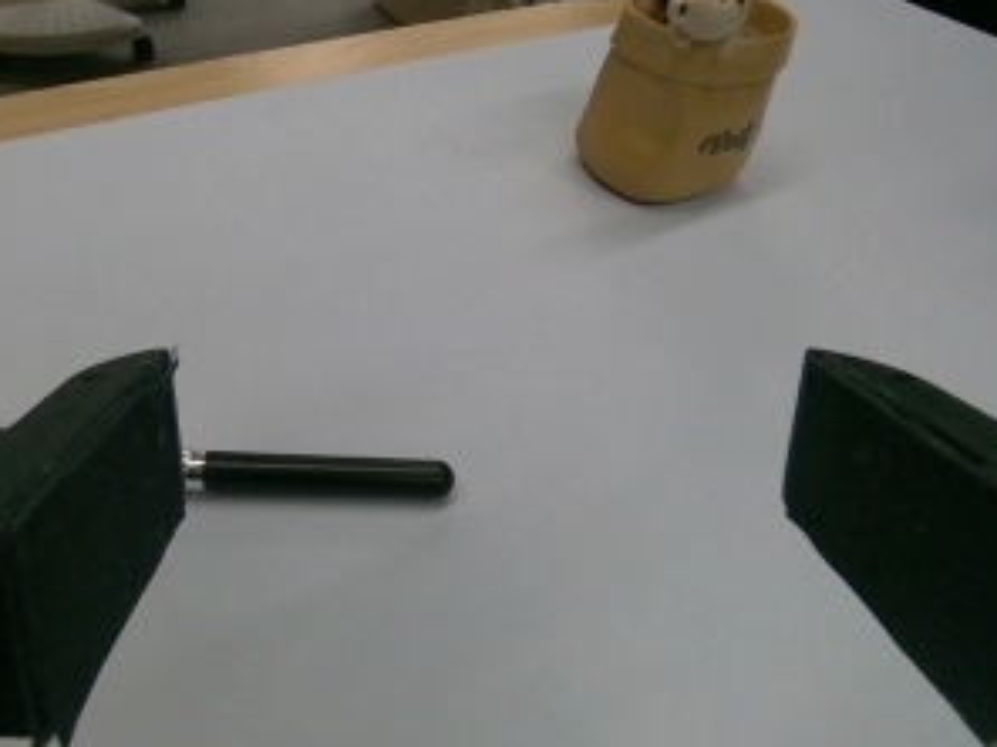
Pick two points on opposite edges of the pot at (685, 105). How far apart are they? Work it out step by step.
True size ≈ 7.5 cm
Edges: (610, 50), (767, 111)
Size in the image = √((767 − 610)² + (111 − 50)²) = 168 px
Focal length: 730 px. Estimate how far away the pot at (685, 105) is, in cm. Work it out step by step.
Distance from the camera = focal length × true size ÷ size in the image = 730 × 7.5 ÷ 168 = 32.6 cm
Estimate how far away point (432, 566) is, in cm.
20.5
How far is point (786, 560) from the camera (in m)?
0.212
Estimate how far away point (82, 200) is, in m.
0.324
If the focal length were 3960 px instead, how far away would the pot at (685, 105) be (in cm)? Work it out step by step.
Distance from the camera = focal length × true size ÷ size in the image = 3960 × 7.5 ÷ 168 = 176.8 cm
